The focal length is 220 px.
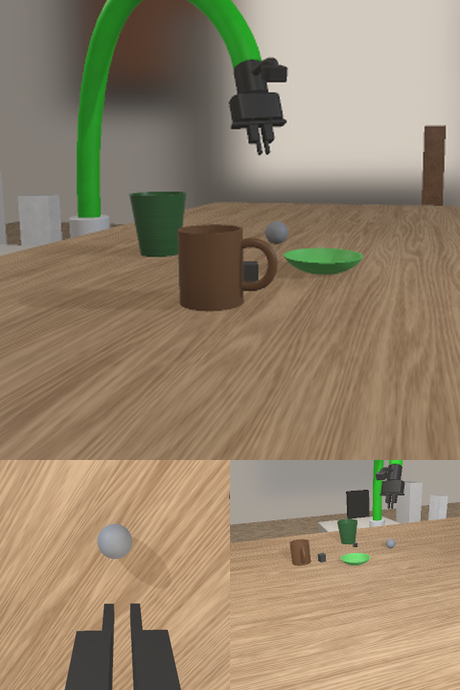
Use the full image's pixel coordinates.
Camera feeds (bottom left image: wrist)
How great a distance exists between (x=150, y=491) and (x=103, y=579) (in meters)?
0.121

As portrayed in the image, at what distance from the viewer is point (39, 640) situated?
0.318 meters

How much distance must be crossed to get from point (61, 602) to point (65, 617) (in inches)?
0.92

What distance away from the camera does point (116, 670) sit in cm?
32.3

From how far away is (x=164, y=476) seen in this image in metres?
0.242

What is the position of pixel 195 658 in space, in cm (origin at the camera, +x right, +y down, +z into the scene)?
(11.7, 12.2, 30.8)

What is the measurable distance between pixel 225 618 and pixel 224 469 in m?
0.185

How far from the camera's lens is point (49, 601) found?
0.298 m

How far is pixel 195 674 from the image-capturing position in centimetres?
31.5

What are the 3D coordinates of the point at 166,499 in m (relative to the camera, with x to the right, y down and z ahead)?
(0.061, -0.087, 0.248)

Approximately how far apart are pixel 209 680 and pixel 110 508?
285 millimetres

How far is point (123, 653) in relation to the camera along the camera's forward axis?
0.314 m

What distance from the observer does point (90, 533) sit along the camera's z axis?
0.876ft

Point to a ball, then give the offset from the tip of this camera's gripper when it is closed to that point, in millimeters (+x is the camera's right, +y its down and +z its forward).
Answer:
(114, 541), offset (-4, -54, 105)

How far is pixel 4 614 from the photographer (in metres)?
0.309
